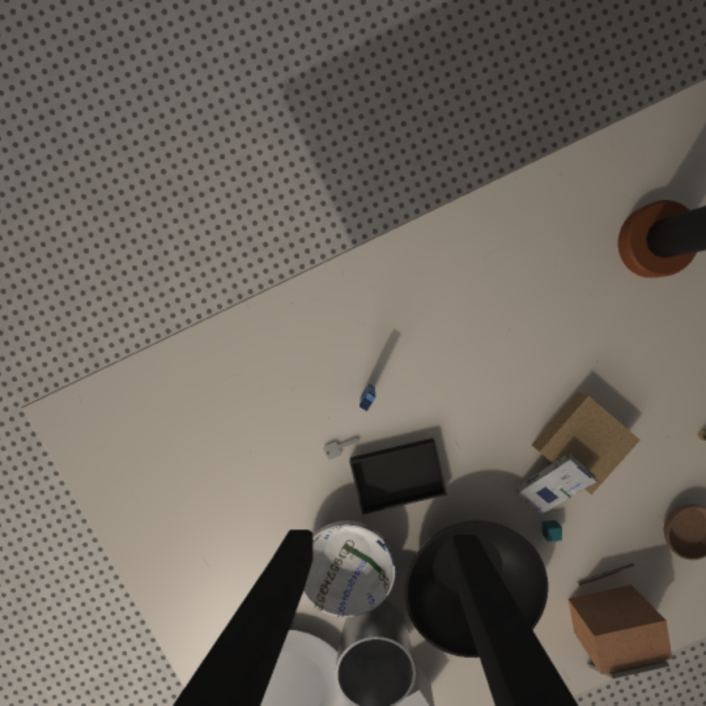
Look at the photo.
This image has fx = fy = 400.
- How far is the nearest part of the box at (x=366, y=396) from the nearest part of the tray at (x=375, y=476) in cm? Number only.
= 6.8
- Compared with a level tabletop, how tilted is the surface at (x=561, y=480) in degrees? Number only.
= 25
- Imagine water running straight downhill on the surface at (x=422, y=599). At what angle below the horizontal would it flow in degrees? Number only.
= 46
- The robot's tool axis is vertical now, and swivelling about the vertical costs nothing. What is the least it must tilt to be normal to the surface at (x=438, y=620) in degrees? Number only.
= 47
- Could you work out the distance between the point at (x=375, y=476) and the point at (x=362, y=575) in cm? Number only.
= 13.5
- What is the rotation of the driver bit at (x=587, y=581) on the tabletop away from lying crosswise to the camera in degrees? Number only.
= 19
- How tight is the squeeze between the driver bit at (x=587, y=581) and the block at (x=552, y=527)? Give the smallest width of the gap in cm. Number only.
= 7.5
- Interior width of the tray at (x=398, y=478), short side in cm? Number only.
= 6.5
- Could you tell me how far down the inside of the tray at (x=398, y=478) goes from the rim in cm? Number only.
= 1.3
